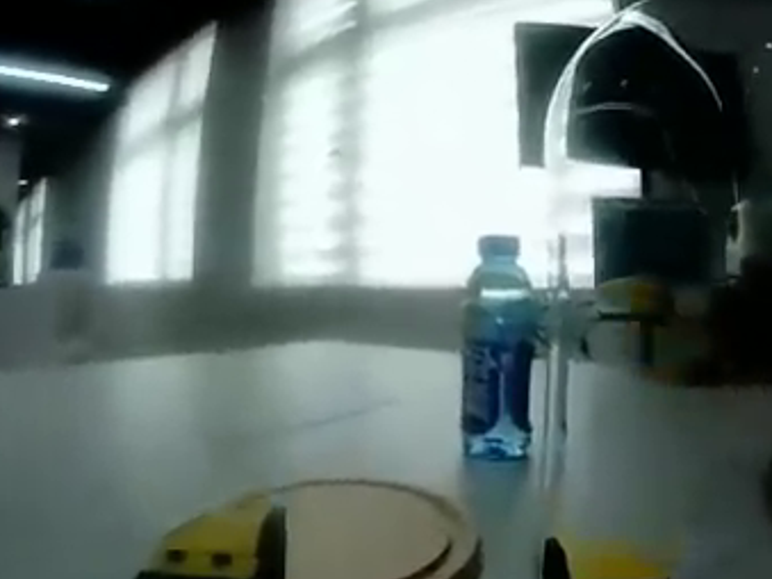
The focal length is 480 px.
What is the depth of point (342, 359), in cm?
108.4
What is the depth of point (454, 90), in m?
1.757
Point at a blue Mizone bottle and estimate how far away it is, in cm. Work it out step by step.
Location: (499, 306)
Endpoints: (463, 347), (534, 347)
Span in pixels = 534 − 463 = 71 px
True span ≈ 6.8 cm
Depth = focal length × true span ÷ span in pixels = 480 × 6.8 ÷ 71 = 46.0 cm
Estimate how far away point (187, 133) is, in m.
2.916
